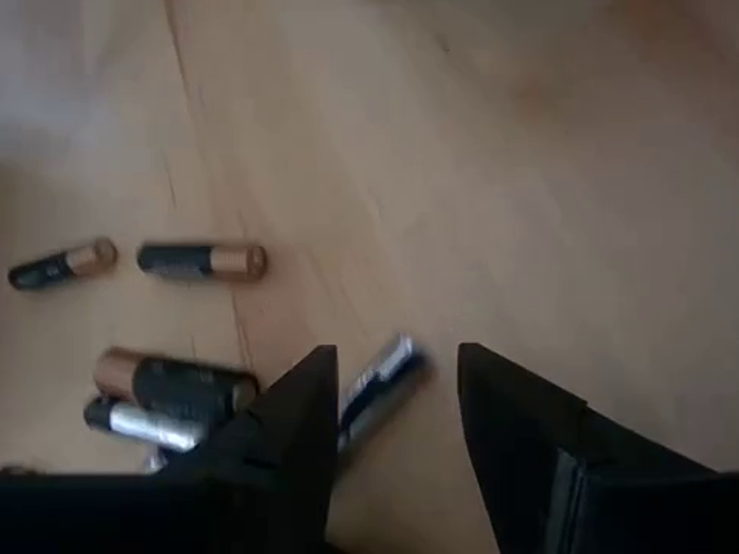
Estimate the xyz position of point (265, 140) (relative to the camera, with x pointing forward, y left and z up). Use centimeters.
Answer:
(15.8, 3.4, 4.4)

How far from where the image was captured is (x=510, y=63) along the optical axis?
0.135 metres

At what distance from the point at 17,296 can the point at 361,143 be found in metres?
0.141

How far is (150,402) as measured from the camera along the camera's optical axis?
127mm

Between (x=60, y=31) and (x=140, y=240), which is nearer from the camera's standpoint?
(x=140, y=240)

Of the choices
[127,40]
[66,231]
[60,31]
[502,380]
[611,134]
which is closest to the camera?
[502,380]

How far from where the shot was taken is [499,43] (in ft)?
0.455

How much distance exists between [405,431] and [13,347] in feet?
0.482

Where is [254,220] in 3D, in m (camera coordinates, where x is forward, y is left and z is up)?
(0.149, 0.035, 0.017)

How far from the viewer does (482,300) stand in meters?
0.116

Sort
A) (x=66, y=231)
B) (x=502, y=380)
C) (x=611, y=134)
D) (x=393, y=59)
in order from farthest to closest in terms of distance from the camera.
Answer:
(x=66, y=231), (x=393, y=59), (x=611, y=134), (x=502, y=380)

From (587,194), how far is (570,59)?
39mm

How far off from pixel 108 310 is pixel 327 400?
4.19 inches

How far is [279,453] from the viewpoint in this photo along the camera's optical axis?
6.0 cm

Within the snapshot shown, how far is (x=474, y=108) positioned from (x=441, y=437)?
8.5cm

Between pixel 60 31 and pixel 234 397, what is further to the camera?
pixel 60 31

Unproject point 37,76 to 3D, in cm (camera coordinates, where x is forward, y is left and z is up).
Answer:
(22.8, 15.8, 9.6)

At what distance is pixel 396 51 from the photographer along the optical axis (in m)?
0.151

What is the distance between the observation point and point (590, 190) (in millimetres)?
116

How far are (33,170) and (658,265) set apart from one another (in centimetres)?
22.8

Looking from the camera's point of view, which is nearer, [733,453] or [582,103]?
[733,453]

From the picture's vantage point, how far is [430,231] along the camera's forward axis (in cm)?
12.7

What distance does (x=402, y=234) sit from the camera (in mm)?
129
